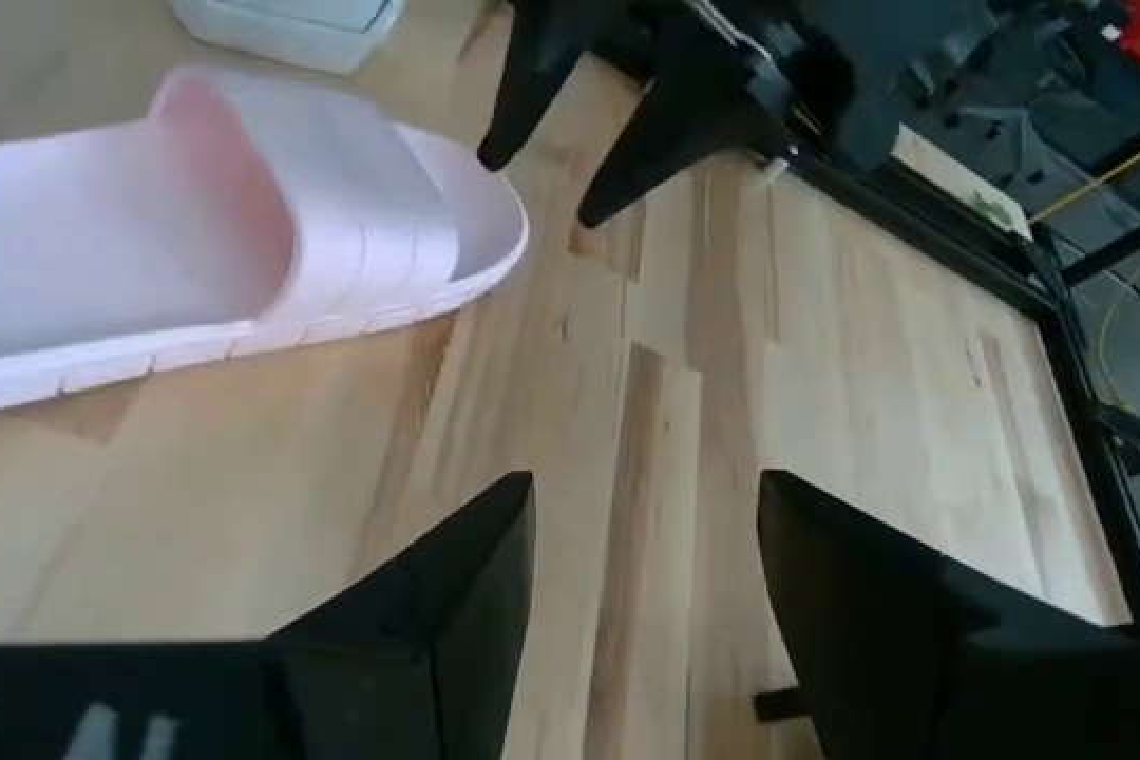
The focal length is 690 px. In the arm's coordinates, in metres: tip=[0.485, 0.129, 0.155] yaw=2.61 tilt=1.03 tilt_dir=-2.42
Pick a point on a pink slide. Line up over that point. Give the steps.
Pink slide: at (180, 222)
Spot straight below the gripper: (398, 674)
Gap right in the image ≈ -0.107 m
Gap up in the image ≈ 0.132 m
Image right, in the arm's axes = (cos(yaw), sin(yaw)) = (cos(2.61), sin(2.61)) = (-0.862, 0.507)
Image up, in the arm's axes = (-sin(yaw), cos(yaw)) = (-0.507, -0.862)
Move = gap right * image right + gap up * image up = -0.107 * (-0.862, 0.507) + 0.132 * (-0.507, -0.862) = (0.025, -0.168) m
Goal = tip + move = (0.485, 0.129) + (0.025, -0.168) = (0.510, -0.039) m
Length of the move = sqrt(0.025^2 + (-0.168)^2) = 0.170 m
Already lined up (within 0.02 m)? 0.170 >= 0.02, so no
